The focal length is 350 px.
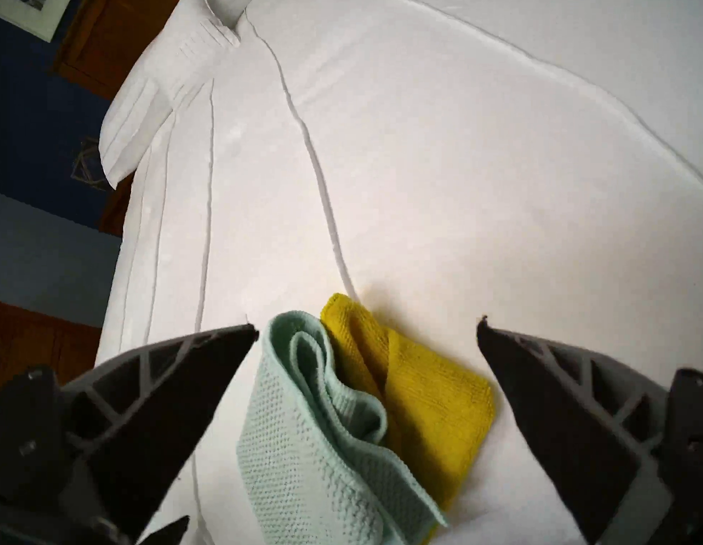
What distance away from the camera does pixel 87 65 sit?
5.062ft

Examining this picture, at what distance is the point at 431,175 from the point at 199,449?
326 millimetres

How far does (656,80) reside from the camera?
161mm

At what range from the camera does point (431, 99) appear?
11.24 inches

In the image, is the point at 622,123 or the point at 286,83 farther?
the point at 286,83

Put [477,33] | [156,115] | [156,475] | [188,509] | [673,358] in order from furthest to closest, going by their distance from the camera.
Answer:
[156,115] > [188,509] > [477,33] > [673,358] > [156,475]

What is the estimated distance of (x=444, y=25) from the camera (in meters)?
0.312

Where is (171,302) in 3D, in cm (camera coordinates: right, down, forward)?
(-29.9, 5.3, 57.1)

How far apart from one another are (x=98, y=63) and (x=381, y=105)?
6.786 ft

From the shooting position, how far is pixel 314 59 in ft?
1.663

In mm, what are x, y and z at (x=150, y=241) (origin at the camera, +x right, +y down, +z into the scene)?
(-491, -71, 821)

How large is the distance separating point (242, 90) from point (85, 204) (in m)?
2.214

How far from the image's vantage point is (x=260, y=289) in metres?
0.382

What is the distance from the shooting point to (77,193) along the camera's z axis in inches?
84.27

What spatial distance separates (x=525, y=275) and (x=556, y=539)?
0.136 m

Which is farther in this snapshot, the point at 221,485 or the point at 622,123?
the point at 221,485

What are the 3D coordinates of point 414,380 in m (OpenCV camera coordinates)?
(0.033, 0.057, 0.186)

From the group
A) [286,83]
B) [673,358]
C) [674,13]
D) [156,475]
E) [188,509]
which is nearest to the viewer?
[156,475]

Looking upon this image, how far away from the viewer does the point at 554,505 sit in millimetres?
152

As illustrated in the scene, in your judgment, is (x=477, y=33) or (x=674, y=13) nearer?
(x=674, y=13)

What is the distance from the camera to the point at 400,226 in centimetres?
26.0

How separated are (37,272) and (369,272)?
2641mm

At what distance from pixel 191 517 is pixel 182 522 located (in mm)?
10
